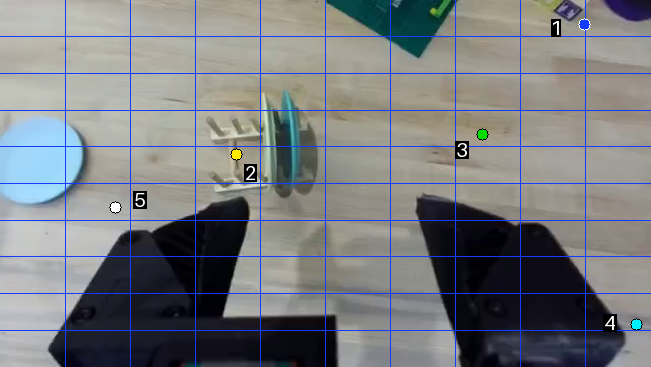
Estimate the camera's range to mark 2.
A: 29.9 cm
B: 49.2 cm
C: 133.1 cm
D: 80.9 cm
B: 49.2 cm
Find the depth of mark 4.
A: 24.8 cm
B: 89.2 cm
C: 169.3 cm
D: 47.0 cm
D: 47.0 cm
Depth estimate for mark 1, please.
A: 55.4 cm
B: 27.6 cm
A: 55.4 cm
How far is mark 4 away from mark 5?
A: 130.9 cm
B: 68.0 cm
B: 68.0 cm
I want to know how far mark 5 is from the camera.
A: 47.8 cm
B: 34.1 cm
A: 47.8 cm
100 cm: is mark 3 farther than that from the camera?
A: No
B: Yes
A: No
